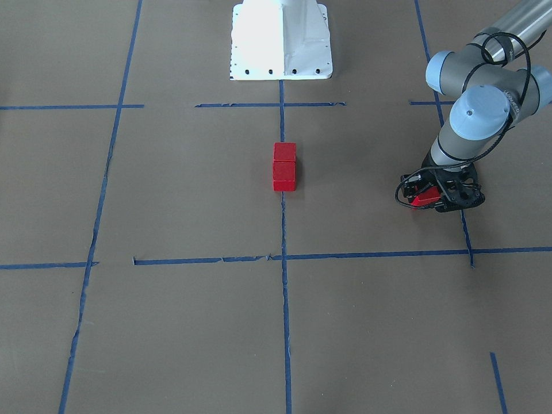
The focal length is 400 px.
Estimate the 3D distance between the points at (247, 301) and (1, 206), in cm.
57.4
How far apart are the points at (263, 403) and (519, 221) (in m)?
0.665
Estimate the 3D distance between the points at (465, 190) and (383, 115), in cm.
37.5
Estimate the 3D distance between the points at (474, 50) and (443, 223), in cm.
35.9
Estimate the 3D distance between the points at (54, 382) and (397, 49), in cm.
109.3
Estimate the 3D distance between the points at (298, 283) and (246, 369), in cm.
19.0
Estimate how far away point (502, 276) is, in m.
0.841
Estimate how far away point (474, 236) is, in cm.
87.6
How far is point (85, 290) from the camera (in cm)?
78.8
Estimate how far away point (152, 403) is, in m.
0.716
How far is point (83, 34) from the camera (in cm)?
106.5
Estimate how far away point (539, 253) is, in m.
0.866
